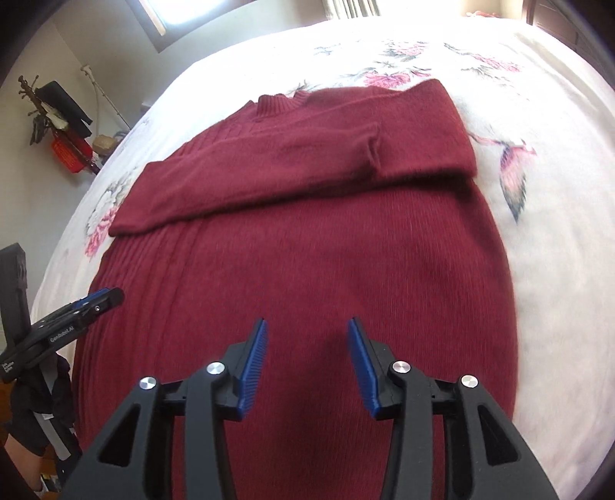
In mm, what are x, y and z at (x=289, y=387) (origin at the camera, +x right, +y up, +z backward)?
(-11, -77, -128)

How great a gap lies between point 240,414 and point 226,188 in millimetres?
206

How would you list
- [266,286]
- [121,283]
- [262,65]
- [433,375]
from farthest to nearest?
[262,65] > [121,283] > [266,286] > [433,375]

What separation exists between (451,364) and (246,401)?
0.105 metres

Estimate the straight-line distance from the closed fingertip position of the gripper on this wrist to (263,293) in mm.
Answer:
47

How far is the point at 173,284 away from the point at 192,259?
1.18 inches

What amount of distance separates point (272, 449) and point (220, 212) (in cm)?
20.5

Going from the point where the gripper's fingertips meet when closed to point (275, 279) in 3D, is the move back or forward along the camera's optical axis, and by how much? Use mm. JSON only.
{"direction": "forward", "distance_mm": 35}

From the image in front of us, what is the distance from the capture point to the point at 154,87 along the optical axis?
141.4 cm

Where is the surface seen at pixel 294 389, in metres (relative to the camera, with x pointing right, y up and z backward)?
(-0.008, -0.077, -0.127)

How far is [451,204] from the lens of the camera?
0.146 m

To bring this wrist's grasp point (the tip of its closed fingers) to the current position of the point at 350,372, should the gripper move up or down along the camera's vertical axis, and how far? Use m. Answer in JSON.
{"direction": "down", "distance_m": 0.027}

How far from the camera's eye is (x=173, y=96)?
0.683 m

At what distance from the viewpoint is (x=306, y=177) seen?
19.4cm

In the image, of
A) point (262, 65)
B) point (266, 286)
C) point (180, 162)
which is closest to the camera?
point (266, 286)

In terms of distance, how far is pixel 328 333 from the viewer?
0.136 m

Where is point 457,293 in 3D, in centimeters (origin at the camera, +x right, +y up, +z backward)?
(8.8, -1.9, -11.7)

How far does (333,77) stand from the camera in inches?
13.76

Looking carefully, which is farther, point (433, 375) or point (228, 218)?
point (228, 218)

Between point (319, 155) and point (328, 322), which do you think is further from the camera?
point (319, 155)

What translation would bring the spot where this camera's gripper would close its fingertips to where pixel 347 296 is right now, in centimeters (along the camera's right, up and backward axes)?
(2.3, 1.4, -1.4)

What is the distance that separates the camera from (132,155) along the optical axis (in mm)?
498

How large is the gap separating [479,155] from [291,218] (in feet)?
0.616

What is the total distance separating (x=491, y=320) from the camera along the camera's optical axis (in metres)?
0.101

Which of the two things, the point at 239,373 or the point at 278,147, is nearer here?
the point at 239,373

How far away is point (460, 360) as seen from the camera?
0.329 feet

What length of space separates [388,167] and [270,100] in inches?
10.36
